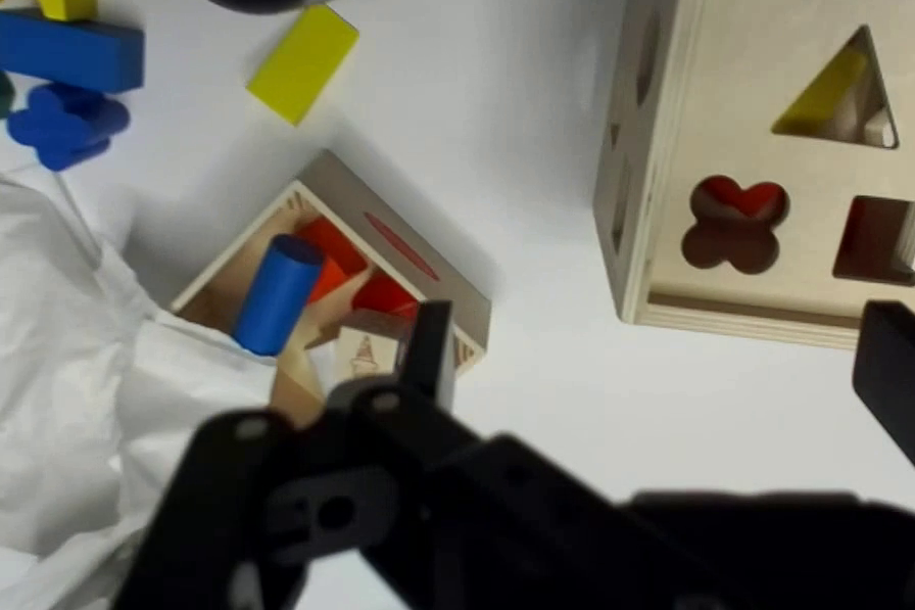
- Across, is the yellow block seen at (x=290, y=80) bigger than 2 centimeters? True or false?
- True
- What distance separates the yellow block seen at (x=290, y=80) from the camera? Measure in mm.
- 390 millimeters
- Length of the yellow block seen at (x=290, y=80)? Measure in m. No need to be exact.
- 0.06 meters
